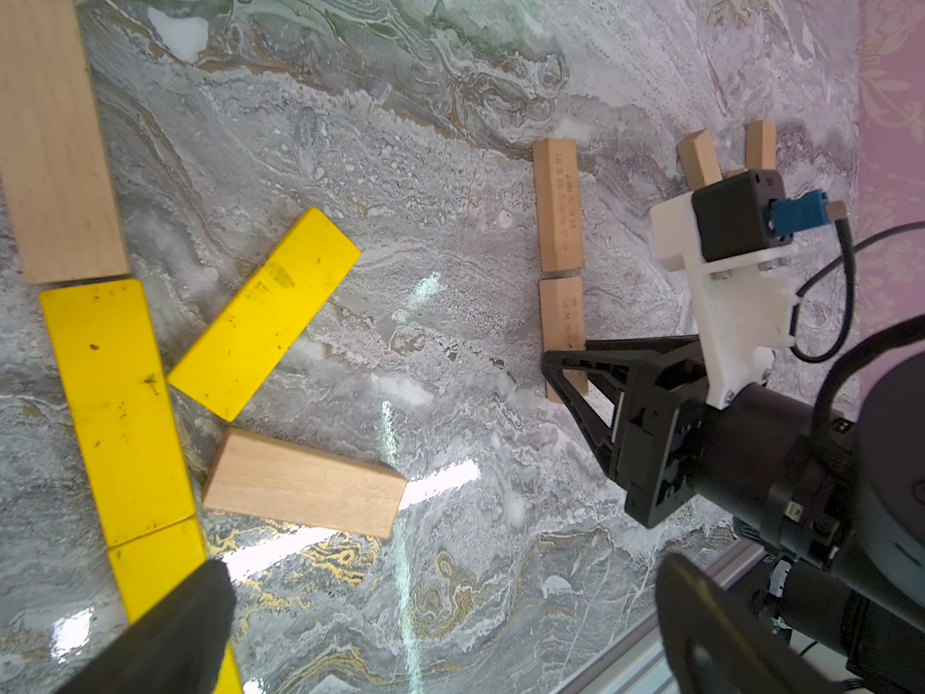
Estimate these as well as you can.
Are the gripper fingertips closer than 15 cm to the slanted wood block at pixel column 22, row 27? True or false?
false

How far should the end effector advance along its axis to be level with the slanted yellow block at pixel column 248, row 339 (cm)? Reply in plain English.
About 9.9 cm along the axis.

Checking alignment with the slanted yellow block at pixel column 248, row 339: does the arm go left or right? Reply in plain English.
For the slanted yellow block at pixel column 248, row 339, it's left.

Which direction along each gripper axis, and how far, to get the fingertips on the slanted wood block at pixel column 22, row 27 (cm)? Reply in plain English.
The hand-frame displacement from the fingertips to the slanted wood block at pixel column 22, row 27 is 13.8 cm to the left, 10.6 cm up and 10.7 cm forward.

